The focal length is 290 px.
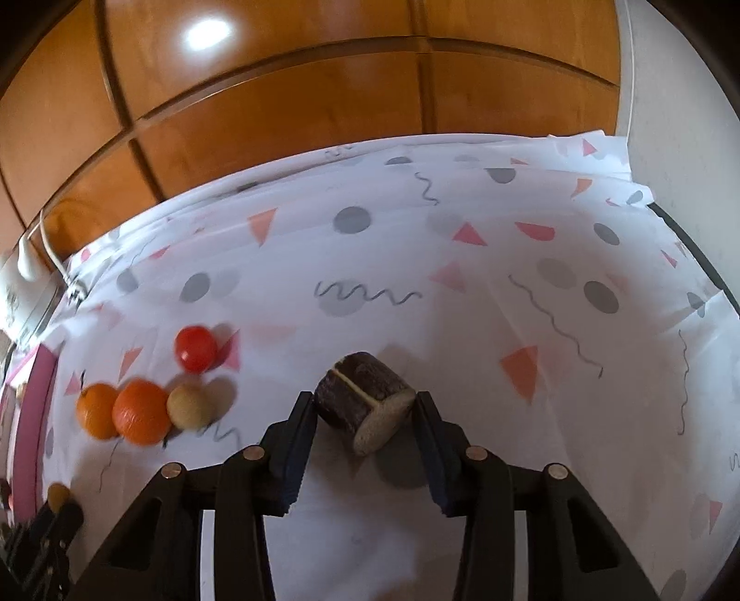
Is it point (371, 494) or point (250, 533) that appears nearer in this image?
point (250, 533)

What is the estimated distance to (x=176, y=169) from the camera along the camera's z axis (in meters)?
0.281

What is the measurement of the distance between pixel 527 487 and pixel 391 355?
9.3 centimetres

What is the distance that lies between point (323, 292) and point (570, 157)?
1.183 feet

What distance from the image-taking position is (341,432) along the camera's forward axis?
102 millimetres

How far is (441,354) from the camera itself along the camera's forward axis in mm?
139

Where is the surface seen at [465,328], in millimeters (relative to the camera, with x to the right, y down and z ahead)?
(54, 3, 147)

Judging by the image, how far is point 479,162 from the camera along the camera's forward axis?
10.46 inches

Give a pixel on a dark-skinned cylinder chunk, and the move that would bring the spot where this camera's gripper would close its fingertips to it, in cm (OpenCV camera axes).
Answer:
(363,407), offset (-0.1, -0.7, -3.2)

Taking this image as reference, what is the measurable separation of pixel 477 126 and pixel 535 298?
0.285m

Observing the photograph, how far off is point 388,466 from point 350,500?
0.071 ft

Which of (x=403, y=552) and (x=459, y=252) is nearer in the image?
(x=403, y=552)

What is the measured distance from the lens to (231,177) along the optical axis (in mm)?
294

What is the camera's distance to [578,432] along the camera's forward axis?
9.8 cm

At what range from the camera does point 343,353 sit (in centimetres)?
14.9

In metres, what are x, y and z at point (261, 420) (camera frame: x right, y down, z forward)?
(-0.051, 0.048, 0.129)

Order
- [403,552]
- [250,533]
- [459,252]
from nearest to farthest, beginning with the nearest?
1. [250,533]
2. [403,552]
3. [459,252]

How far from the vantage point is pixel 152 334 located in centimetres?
17.9
